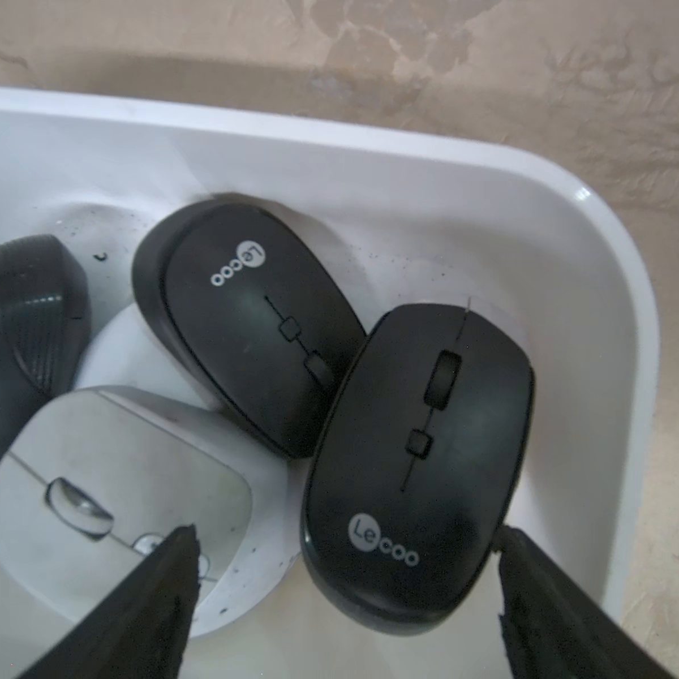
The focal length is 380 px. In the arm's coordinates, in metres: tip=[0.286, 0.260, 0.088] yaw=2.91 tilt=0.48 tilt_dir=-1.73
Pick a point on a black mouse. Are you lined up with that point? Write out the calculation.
Black mouse: pixel (421, 465)
Going straight down, the gripper lands at: (351, 531)
Gap right in the picture ≈ 0.020 m
Gap up in the picture ≈ 0.017 m
Picture right, in the arm's axes = (cos(yaw), sin(yaw)) = (cos(2.91), sin(2.91)) = (-0.973, 0.230)
Picture up, in the arm's axes = (-sin(yaw), cos(yaw)) = (-0.230, -0.973)
Move = gap right * picture right + gap up * picture up = 0.020 * (-0.973, 0.230) + 0.017 * (-0.230, -0.973) = (-0.023, -0.012) m
New position = tip + move = (0.286, 0.260) + (-0.023, -0.012) = (0.263, 0.248) m
Length of the move = sqrt((-0.023)^2 + (-0.012)^2) = 0.026 m
Lined up (within 0.02 m)? 0.026 >= 0.02, so no
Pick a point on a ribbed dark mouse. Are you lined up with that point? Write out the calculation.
Ribbed dark mouse: pixel (17, 329)
Going straight down, the gripper lands at: (351, 531)
Gap right in the picture ≈ -0.115 m
Gap up in the picture ≈ 0.053 m
Picture right, in the arm's axes = (cos(yaw), sin(yaw)) = (cos(2.91), sin(2.91)) = (-0.973, 0.230)
Picture up, in the arm's axes = (-sin(yaw), cos(yaw)) = (-0.230, -0.973)
Move = gap right * picture right + gap up * picture up = -0.115 * (-0.973, 0.230) + 0.053 * (-0.230, -0.973) = (0.100, -0.078) m
New position = tip + move = (0.286, 0.260) + (0.100, -0.078) = (0.386, 0.182) m
Length of the move = sqrt(0.100^2 + (-0.078)^2) = 0.127 m
Lined up (within 0.02 m)? 0.127 >= 0.02, so no
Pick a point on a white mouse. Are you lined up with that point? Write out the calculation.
White mouse: pixel (106, 482)
Going straight down, the gripper lands at: (351, 531)
Gap right in the picture ≈ -0.075 m
Gap up in the picture ≈ 0.010 m
Picture right, in the arm's axes = (cos(yaw), sin(yaw)) = (cos(2.91), sin(2.91)) = (-0.973, 0.230)
Picture up, in the arm's axes = (-sin(yaw), cos(yaw)) = (-0.230, -0.973)
Move = gap right * picture right + gap up * picture up = -0.075 * (-0.973, 0.230) + 0.010 * (-0.230, -0.973) = (0.071, -0.027) m
New position = tip + move = (0.286, 0.260) + (0.071, -0.027) = (0.357, 0.233) m
Length of the move = sqrt(0.071^2 + (-0.027)^2) = 0.076 m
Lined up (within 0.02 m)? 0.076 >= 0.02, so no
